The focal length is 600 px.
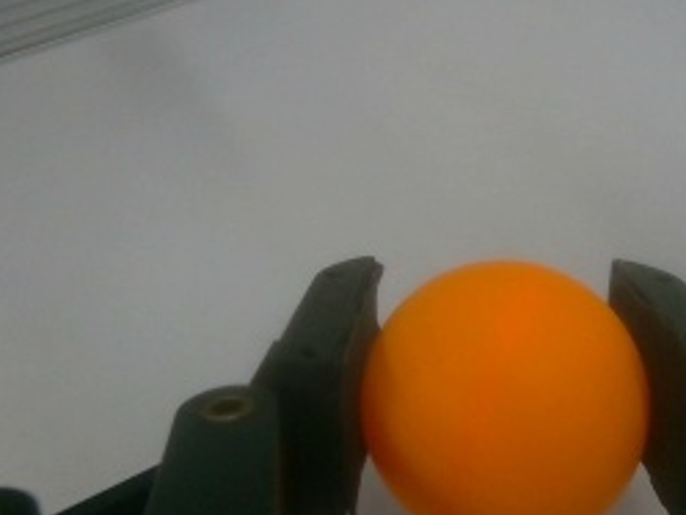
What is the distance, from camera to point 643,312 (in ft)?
0.255

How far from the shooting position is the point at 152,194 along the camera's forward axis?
0.168 meters

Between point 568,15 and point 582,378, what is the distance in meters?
0.168

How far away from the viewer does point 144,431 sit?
0.425 ft

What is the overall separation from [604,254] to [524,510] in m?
0.090

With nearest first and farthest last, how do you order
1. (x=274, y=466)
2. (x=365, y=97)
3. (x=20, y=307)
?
(x=274, y=466) < (x=20, y=307) < (x=365, y=97)

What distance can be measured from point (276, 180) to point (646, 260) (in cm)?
9.7

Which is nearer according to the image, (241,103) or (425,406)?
(425,406)

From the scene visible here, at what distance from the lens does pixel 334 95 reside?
0.601 feet

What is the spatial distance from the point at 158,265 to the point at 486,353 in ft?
0.353

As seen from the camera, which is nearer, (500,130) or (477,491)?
(477,491)

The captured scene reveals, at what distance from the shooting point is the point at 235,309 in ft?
0.471

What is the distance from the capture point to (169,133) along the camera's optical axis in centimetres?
18.2

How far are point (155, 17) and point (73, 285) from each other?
0.109m

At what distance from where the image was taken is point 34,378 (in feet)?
0.462

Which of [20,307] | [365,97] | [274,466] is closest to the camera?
[274,466]

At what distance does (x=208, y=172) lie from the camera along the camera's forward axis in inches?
6.71

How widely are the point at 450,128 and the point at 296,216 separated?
51 millimetres

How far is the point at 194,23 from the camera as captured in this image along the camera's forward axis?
0.213m

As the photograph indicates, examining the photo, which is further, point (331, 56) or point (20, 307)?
point (331, 56)

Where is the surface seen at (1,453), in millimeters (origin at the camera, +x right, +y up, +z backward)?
(-68, -40, -132)

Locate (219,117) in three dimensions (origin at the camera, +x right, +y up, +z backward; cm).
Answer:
(-3.5, 4.1, -18.3)

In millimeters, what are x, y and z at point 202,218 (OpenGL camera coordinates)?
(-35, 10, -161)
